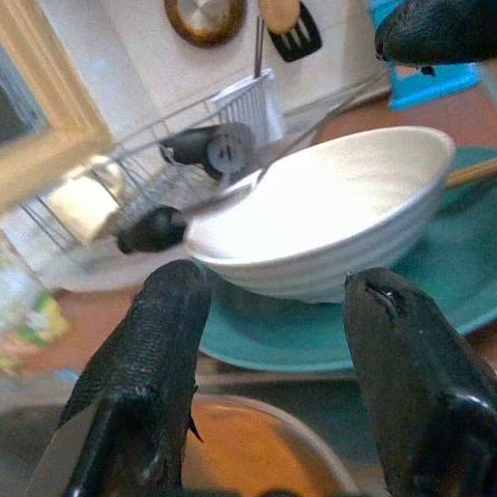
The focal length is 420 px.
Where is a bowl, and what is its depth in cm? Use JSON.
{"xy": [343, 206], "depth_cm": 31.4}
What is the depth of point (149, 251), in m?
0.421
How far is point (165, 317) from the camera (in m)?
0.073
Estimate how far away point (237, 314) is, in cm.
26.7
